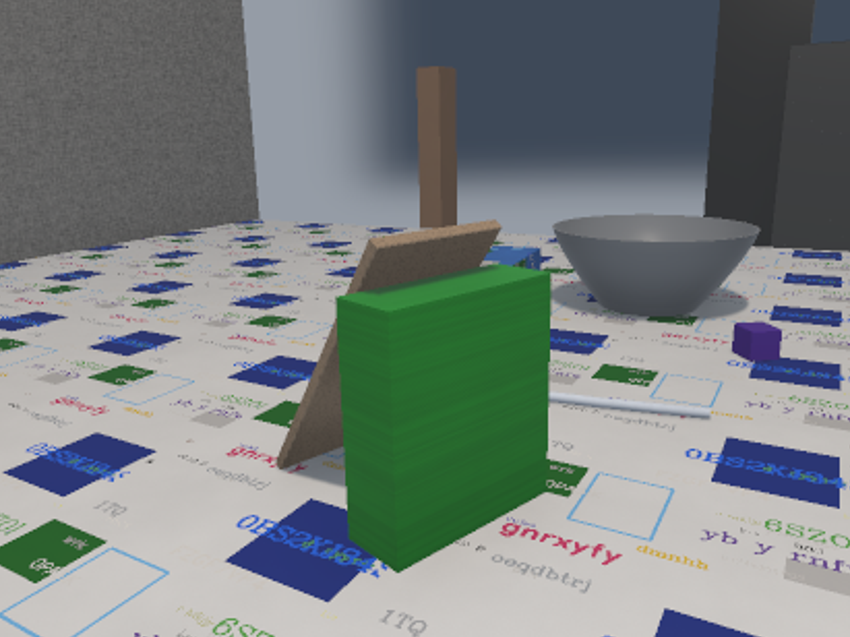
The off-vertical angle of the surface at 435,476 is 0°.
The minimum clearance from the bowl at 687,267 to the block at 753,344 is 6.9 cm.
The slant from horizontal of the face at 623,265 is 60°.
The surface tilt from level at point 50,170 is 90°.
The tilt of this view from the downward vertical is 75°.
